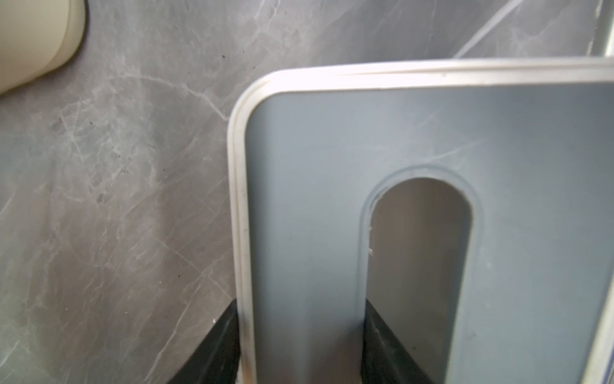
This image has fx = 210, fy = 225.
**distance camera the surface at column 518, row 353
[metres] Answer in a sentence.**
The surface at column 518, row 353 has a depth from the camera of 0.075 m.

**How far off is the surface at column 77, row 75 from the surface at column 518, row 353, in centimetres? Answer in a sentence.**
The real-world distance between the surface at column 518, row 353 and the surface at column 77, row 75 is approximately 25.1 cm.

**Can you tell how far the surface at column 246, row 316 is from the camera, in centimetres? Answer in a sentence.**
The surface at column 246, row 316 has a depth from the camera of 7.7 cm.

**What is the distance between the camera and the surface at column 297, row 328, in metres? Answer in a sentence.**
In this image, the depth of the surface at column 297, row 328 is roughly 0.073 m.

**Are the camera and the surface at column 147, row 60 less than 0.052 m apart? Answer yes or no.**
No.

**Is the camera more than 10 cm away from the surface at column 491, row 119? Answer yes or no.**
No.

